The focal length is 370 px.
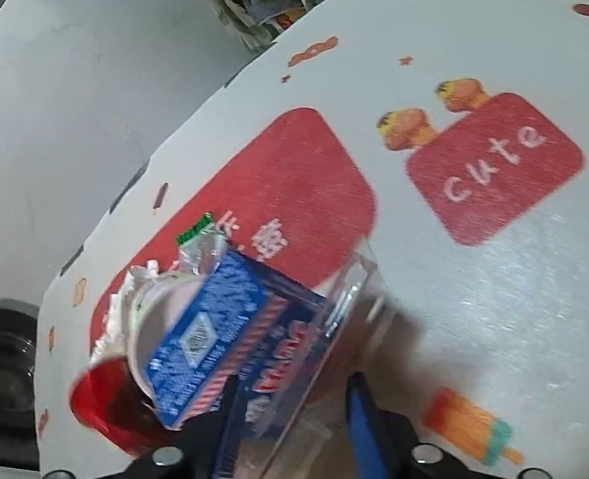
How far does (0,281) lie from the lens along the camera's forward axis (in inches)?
40.76

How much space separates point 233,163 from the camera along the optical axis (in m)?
0.348

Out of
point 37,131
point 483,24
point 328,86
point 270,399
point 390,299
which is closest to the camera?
point 270,399

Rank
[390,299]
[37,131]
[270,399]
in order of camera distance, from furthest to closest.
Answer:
[37,131] → [390,299] → [270,399]

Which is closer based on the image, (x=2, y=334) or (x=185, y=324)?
(x=185, y=324)

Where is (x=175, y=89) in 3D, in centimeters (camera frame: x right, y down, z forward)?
(-36.0, -47.2, 104.2)

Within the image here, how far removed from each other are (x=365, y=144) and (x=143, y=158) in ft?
3.413

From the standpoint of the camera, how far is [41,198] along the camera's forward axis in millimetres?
998

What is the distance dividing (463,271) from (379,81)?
0.172 metres

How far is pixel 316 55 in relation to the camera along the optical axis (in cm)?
34.3

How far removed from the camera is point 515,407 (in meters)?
0.130

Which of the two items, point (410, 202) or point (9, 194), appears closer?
point (410, 202)

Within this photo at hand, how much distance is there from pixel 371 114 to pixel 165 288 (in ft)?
0.608

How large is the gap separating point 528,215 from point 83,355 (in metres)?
0.495

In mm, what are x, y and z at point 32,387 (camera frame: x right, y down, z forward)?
(-925, 476, 986)

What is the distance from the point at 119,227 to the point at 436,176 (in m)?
0.425

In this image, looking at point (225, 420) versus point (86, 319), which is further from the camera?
point (86, 319)

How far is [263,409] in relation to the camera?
0.522 feet

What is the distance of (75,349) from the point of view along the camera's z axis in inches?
17.13

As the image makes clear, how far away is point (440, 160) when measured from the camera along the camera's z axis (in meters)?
0.208

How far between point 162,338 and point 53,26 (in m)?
1.055

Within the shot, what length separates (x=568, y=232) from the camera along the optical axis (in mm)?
145

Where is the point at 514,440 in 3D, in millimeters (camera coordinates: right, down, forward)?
(97, 84, 123)
